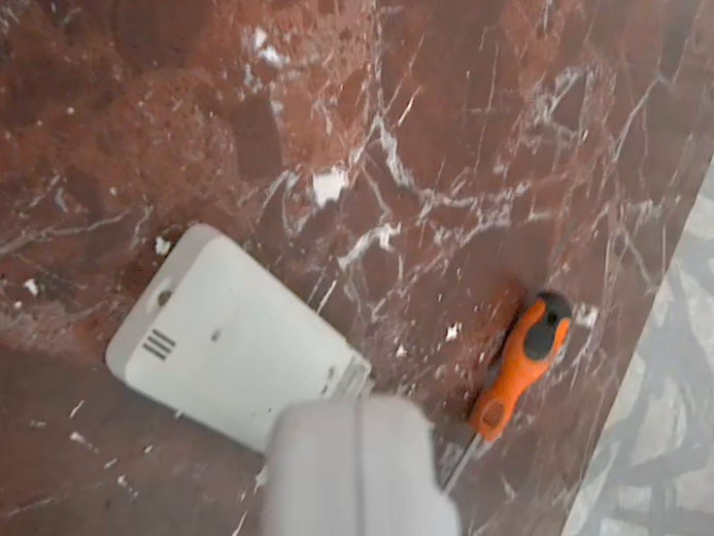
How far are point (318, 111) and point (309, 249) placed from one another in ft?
0.180

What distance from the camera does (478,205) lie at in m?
0.386

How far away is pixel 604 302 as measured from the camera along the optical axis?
612 millimetres

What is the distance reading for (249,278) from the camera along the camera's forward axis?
24.6cm

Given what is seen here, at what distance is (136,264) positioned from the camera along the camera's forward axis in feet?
0.752

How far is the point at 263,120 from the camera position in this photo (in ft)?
0.810

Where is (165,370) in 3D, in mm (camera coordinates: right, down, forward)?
(-61, 29, 233)

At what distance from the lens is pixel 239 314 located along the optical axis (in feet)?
0.810

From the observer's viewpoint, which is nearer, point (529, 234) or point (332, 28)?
point (332, 28)

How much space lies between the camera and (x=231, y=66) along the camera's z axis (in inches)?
8.97

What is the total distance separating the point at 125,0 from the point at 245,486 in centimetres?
19.8

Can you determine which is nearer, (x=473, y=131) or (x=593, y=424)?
(x=473, y=131)

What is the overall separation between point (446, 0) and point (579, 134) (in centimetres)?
19.4

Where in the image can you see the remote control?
(363,528)

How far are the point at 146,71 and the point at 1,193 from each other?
0.168ft

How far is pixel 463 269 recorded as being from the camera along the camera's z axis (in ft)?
1.293

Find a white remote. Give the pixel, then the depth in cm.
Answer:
(234, 356), 25.2 cm

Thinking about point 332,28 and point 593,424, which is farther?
point 593,424

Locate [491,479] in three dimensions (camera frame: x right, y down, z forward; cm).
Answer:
(10.2, 14.4, 53.7)
